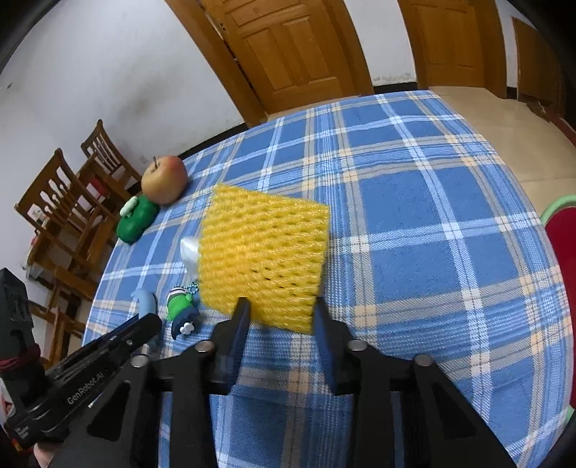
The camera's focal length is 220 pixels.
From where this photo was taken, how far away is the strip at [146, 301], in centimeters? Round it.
18cm.
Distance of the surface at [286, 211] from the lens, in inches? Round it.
5in or so.
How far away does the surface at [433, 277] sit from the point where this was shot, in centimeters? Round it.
Around 11cm.
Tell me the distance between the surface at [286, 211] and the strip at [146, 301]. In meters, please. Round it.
That's roughly 0.16m.
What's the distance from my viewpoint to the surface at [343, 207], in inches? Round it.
About 6in from the camera.
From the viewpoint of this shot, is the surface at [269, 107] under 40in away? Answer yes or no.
no
